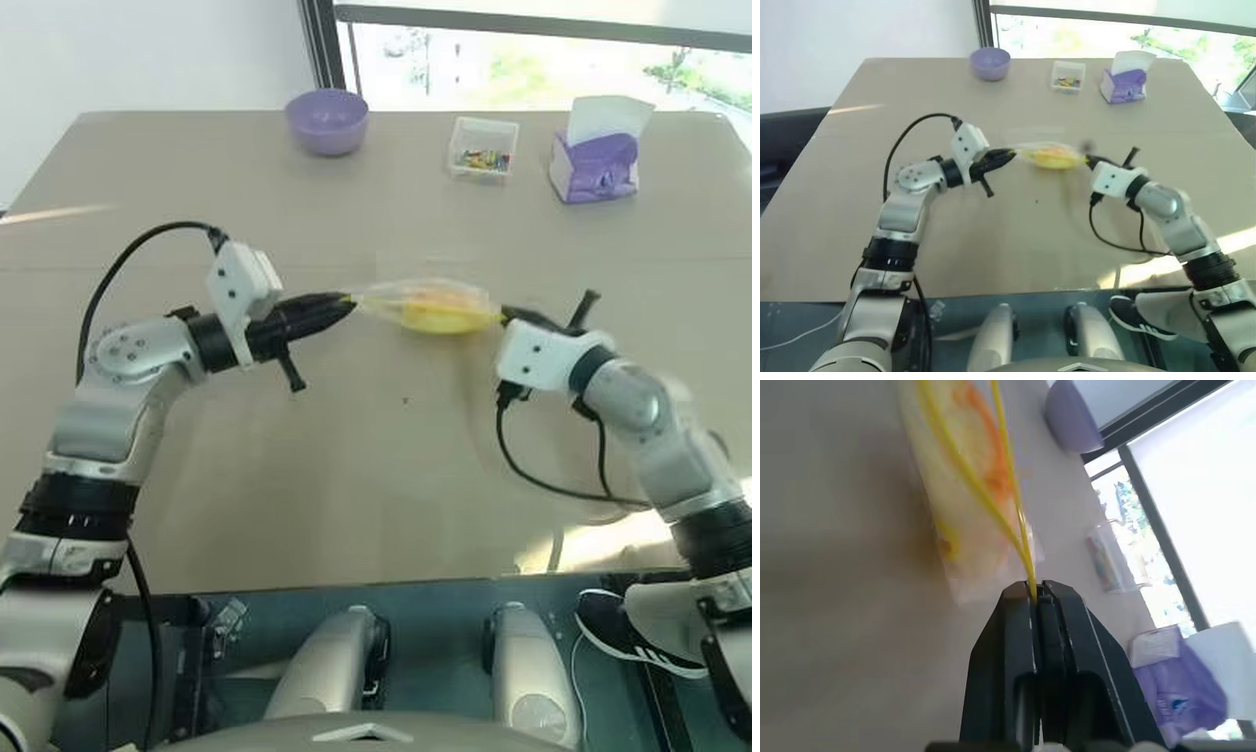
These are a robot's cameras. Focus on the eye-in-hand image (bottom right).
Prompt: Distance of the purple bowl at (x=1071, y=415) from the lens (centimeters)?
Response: roughly 46 centimeters

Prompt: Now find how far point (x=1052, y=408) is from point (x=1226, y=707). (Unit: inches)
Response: roughly 18 inches

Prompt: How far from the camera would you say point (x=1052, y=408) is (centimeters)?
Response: roughly 48 centimeters

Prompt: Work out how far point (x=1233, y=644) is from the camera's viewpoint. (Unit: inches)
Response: roughly 14 inches

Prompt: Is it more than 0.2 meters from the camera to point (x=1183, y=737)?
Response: yes

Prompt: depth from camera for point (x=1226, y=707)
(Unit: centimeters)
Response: roughly 34 centimeters

